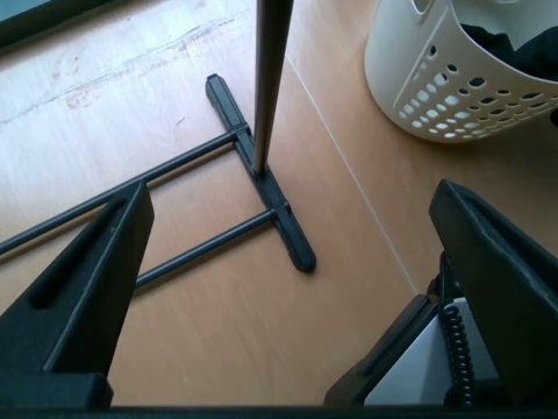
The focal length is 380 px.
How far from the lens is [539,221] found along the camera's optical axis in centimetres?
72.8

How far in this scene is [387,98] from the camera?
0.659 metres

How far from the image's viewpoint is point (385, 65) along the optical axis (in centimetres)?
62.0

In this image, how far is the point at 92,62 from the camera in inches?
28.80

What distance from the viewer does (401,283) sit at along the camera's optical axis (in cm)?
69.6

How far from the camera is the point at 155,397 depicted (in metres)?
0.619

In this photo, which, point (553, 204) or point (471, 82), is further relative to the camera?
point (553, 204)

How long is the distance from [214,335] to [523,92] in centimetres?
58.3

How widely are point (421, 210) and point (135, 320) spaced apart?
0.556m

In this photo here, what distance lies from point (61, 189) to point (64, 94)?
0.619 feet

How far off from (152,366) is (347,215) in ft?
1.428

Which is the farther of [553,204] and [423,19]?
[553,204]

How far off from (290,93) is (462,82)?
0.363 m

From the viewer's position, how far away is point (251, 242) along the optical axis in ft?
2.308

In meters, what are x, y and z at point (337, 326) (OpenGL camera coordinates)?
(0.102, -0.206, -0.674)

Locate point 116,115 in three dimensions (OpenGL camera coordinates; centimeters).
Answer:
(-30.9, 17.8, -71.0)

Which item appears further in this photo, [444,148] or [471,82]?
[444,148]

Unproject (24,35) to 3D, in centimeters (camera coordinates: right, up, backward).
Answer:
(-49.4, 33.8, -71.6)

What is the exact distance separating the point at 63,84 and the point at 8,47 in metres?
0.134

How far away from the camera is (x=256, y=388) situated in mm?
646

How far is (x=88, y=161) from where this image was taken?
68.6 cm
